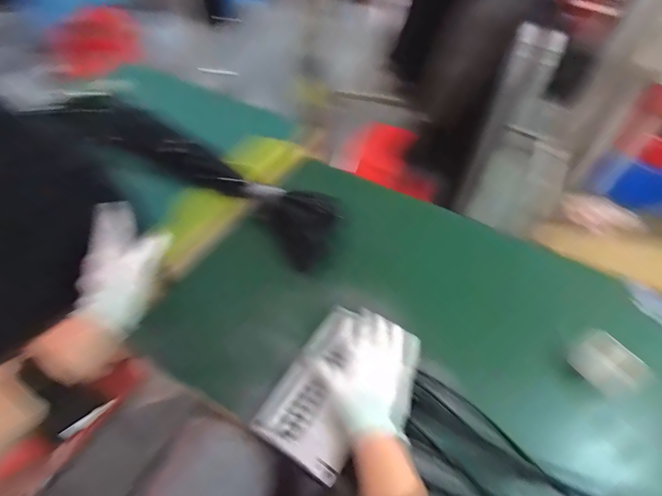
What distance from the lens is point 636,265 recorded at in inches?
50.64

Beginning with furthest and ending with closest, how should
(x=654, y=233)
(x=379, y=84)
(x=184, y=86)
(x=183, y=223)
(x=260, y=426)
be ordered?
(x=379, y=84), (x=654, y=233), (x=184, y=86), (x=183, y=223), (x=260, y=426)

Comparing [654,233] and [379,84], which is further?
[379,84]

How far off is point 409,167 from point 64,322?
43.48 inches

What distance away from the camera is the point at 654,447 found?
1.551 feet

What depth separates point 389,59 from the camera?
72.99 inches

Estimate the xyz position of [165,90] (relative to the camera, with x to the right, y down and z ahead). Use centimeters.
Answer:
(-40.3, -38.4, 90.8)

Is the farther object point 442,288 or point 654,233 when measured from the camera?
point 654,233

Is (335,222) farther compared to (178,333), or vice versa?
(335,222)

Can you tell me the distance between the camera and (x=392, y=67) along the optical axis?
1918mm

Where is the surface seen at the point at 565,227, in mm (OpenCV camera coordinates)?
(912, -79, 1449)

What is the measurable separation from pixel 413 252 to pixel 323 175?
209 millimetres

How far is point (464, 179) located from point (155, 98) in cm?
80.8

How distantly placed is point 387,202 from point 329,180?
0.109 meters

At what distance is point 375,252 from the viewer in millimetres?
651

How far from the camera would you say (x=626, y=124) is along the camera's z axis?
0.949 m

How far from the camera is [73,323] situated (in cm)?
39.4

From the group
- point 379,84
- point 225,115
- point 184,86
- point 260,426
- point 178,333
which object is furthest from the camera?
point 379,84

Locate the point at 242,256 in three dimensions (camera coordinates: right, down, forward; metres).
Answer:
(-0.139, 0.013, 0.588)

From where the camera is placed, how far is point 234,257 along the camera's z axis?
1.912 feet

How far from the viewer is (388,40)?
1.736m

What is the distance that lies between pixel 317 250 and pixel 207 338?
0.225 m

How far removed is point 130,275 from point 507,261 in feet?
1.864
